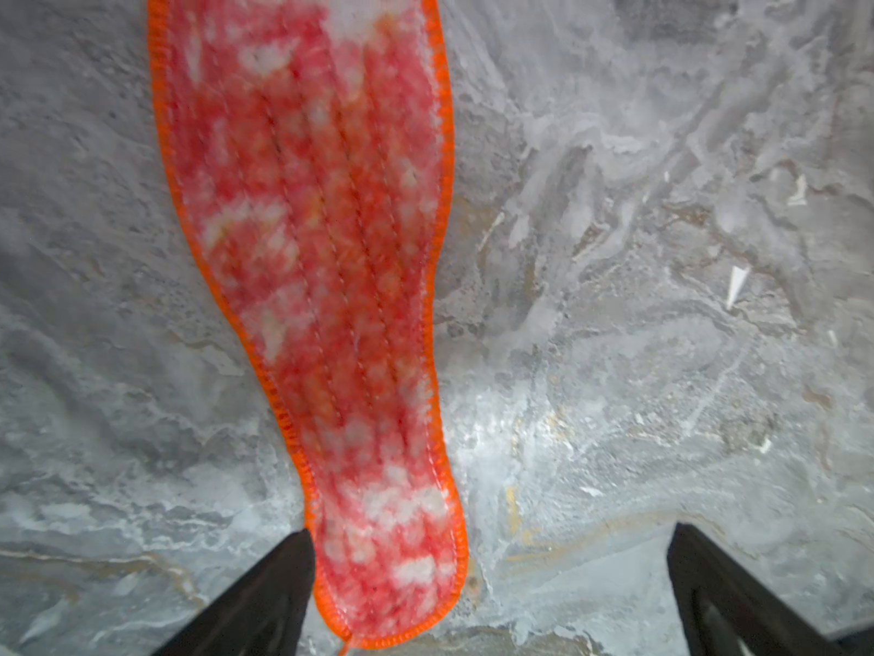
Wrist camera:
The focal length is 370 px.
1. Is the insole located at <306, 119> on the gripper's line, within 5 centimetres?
No.
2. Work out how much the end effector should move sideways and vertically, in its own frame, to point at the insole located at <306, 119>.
Go 50 millimetres left and 92 millimetres up.
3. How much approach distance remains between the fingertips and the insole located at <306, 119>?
Around 51 millimetres forward.
